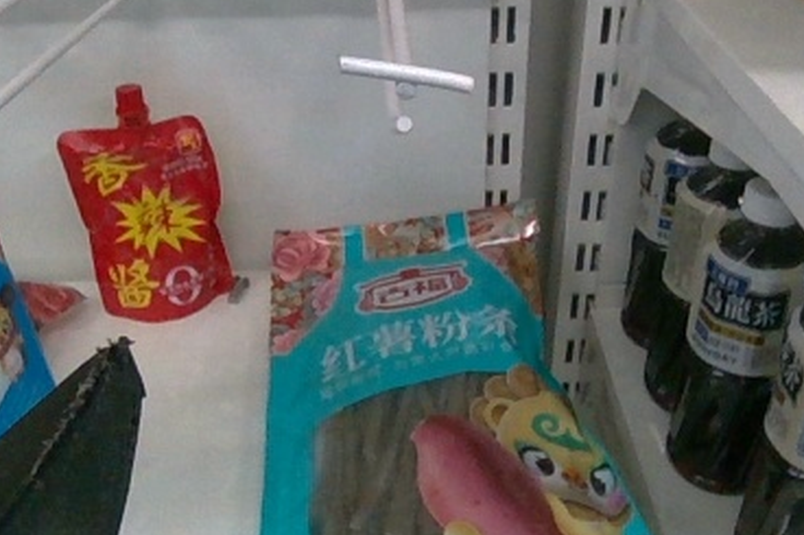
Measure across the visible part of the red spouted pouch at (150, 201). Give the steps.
True span ~ 9.4 cm
Endpoints: (83, 221), (220, 182)
Span in pixels = sqrt((220 - 83)**2 + (221 - 182)**2) = 142 px
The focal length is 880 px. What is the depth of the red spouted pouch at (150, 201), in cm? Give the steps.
Depth = focal length * true span / span in pixels = 880 * 9.4 / 142 = 58.3 cm
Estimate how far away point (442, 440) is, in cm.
46.1
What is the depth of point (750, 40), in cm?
43.8
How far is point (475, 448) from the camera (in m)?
0.457
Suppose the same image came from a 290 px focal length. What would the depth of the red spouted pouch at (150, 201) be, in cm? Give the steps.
Depth = focal length * true span / span in pixels = 290 * 9.4 / 142 = 19.2 cm
